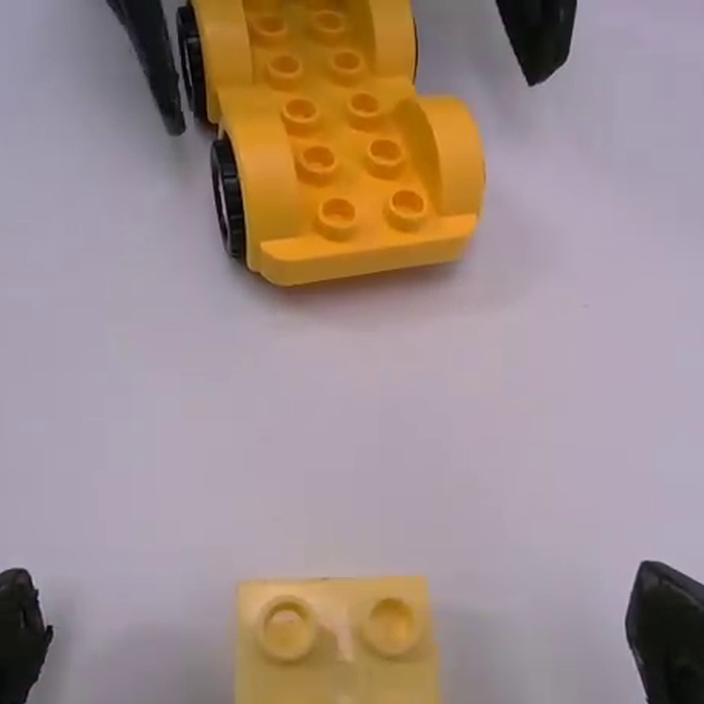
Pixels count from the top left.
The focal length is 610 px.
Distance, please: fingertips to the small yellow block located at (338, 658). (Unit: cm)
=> About 0.9 cm.
